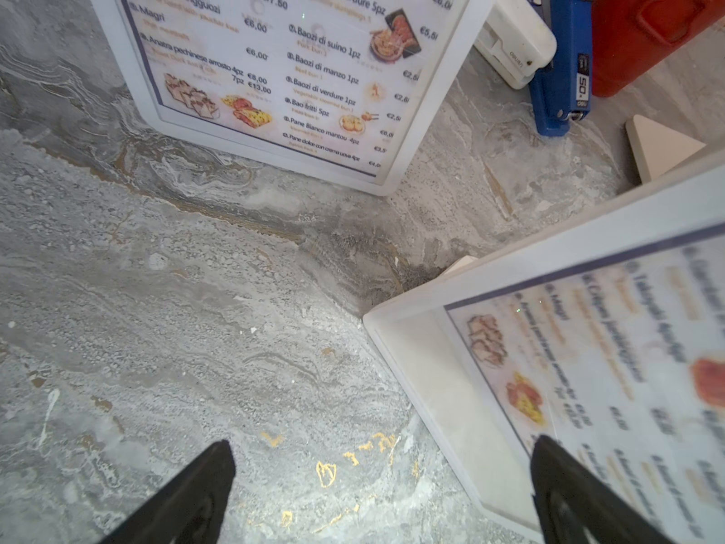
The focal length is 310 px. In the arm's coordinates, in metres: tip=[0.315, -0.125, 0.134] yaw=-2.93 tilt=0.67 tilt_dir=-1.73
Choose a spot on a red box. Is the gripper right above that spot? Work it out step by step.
Red box: at (650, 42)
Going straight down, the gripper lands at: (331, 384)
Error right in the picture ≈ 0.248 m
Error up in the picture ≈ 0.254 m
Picture right, in the arm's axes = (cos(yaw), sin(yaw)) = (cos(-2.93), sin(-2.93)) = (-0.978, -0.210)
Picture up, in the arm's axes = (-sin(yaw), cos(yaw)) = (0.210, -0.978)
Move = error right × picture right + error up × picture up = 0.248 × (-0.978, -0.210) + 0.254 × (0.210, -0.978) = (-0.189, -0.300) m
Target = tip + move = (0.315, -0.125) + (-0.189, -0.300) = (0.126, -0.425) m
Length of the move = √((-0.189)² + (-0.300)²) = 0.355 m
Lined up (within 0.02 m)? 0.355 ≥ 0.02, so no
